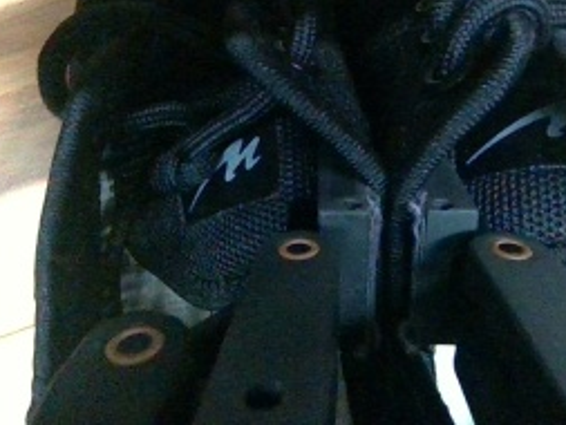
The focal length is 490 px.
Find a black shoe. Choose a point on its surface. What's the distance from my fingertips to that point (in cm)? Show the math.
Where the fingertips would meet: pixel (372, 189), depth: about 11.4 cm
Black shoe: pixel (193, 79), depth: about 10.1 cm
Forward = object depth - fingertip depth = 10.1 - 11.4 = -1.3 cm
Right of the fingertips: about -3.8 cm
Down from the fingertips: about -2.4 cm
Total distance = sqrt(forward^2 + right^2 + down^2) = sqrt((-1.3)^2 + (-3.8)^2 + (-2.4)^2) = 4.7 cm
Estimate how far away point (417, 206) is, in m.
0.081
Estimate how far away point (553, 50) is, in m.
0.090
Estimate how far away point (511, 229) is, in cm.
8.8
